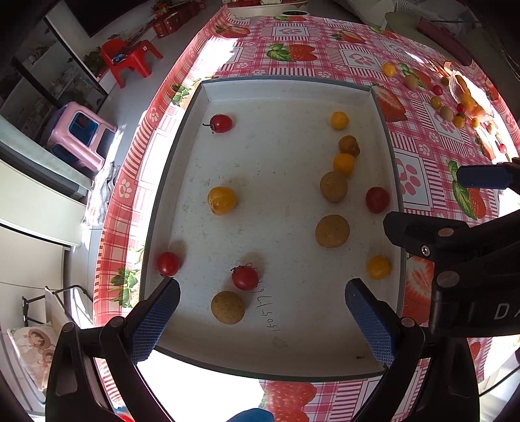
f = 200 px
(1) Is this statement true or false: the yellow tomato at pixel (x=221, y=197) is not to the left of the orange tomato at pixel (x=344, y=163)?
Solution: false
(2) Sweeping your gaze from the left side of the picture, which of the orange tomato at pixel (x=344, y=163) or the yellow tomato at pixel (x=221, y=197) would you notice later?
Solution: the orange tomato
